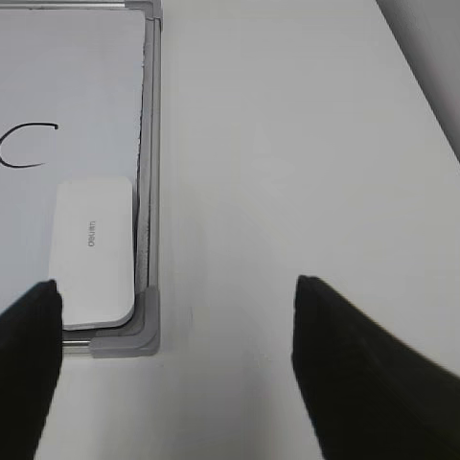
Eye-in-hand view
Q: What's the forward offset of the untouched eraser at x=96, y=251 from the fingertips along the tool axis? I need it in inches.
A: Roughly 8.3 in ahead of the tips.
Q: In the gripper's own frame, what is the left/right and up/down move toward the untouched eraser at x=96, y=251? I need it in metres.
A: It's 0.057 m to the left and 0.100 m down.
